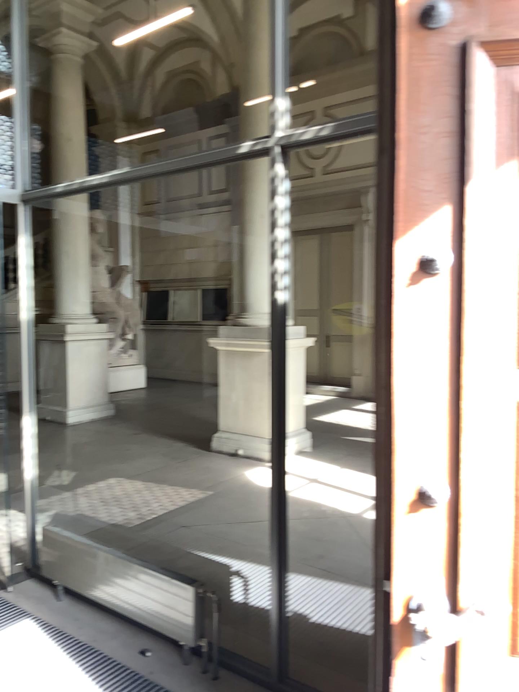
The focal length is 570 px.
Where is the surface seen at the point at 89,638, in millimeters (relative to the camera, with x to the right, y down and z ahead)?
(-836, 1479, 2836)

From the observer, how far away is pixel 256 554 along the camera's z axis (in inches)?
150

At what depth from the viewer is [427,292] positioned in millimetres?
1273

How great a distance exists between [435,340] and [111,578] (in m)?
2.28

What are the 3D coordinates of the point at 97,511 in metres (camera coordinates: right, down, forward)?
(-1.28, 1.37, 4.55)

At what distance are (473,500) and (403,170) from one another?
748 millimetres

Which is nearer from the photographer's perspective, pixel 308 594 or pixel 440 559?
pixel 440 559

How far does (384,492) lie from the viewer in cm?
133

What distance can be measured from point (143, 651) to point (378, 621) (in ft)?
5.91

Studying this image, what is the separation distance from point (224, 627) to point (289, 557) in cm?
87

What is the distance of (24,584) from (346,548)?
2.06 meters

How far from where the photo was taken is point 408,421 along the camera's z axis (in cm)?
130

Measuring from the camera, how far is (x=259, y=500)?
15.8 feet

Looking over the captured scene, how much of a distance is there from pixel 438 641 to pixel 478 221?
900 millimetres

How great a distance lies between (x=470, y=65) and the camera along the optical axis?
48.1 inches

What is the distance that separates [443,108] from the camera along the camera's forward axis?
48.9 inches

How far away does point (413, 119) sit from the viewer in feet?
4.13

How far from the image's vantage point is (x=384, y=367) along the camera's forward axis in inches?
51.9

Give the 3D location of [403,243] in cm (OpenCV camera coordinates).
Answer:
(32, -21, 128)

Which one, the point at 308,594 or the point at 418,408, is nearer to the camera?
the point at 418,408
